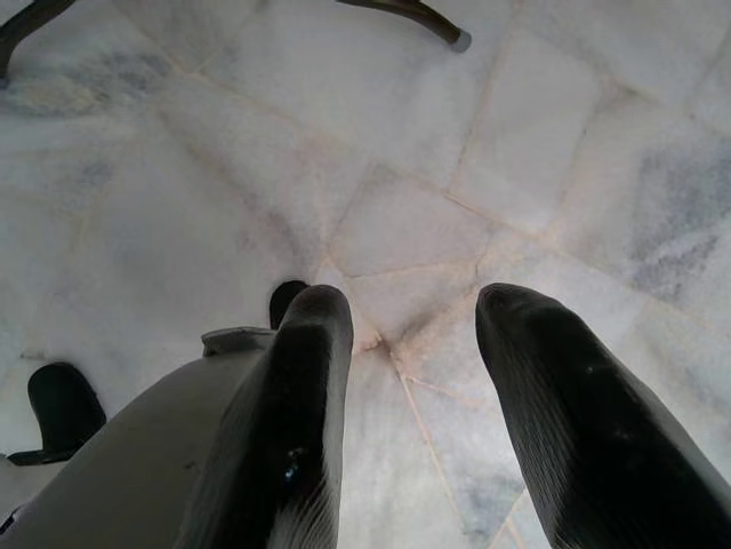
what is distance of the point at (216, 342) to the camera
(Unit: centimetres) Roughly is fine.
Approximately 31 cm.

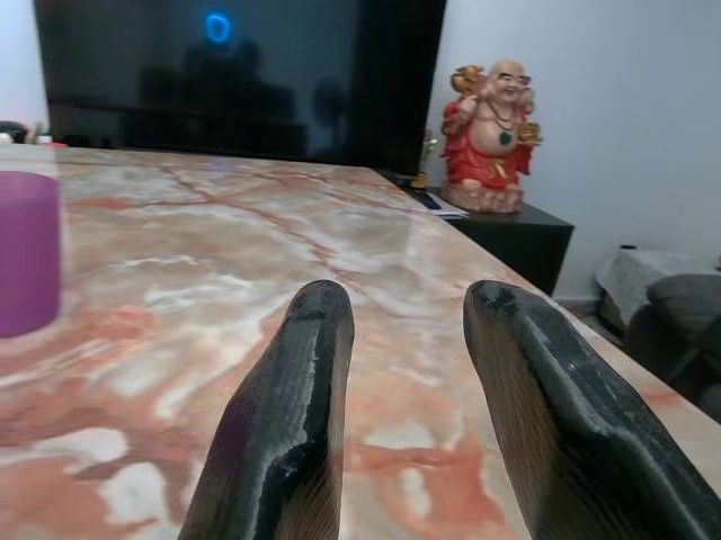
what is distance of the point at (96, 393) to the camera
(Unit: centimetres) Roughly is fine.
Approximately 23 cm.

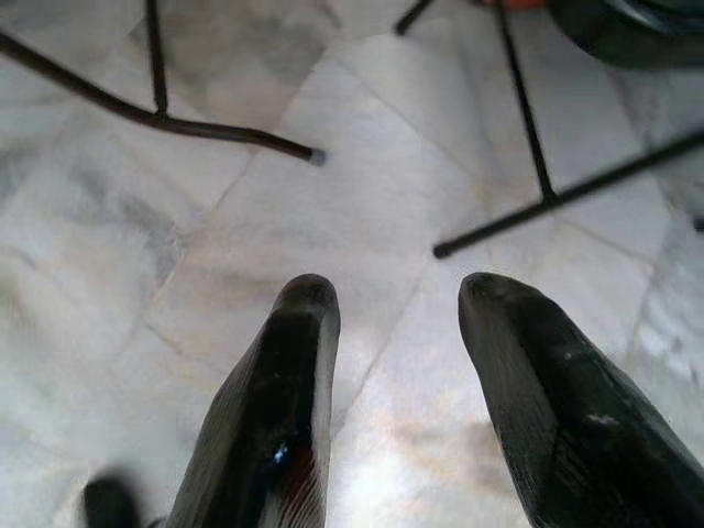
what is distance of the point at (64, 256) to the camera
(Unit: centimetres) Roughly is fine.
Approximately 66 cm.

